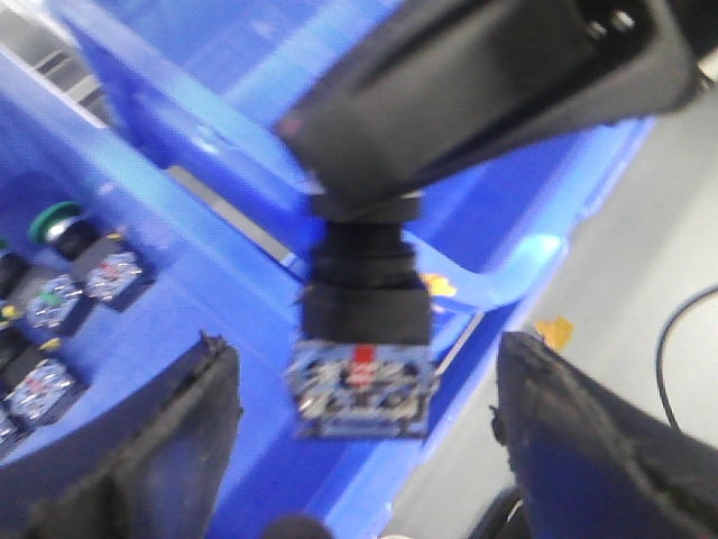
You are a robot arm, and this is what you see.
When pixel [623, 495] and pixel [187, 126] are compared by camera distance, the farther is pixel [187, 126].
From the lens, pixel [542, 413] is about 0.095 meters away.
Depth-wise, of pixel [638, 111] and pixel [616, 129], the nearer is pixel [638, 111].
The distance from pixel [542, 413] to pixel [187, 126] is 0.236 meters.
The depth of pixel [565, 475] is 0.088 meters.
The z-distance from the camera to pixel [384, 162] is 0.103 meters.
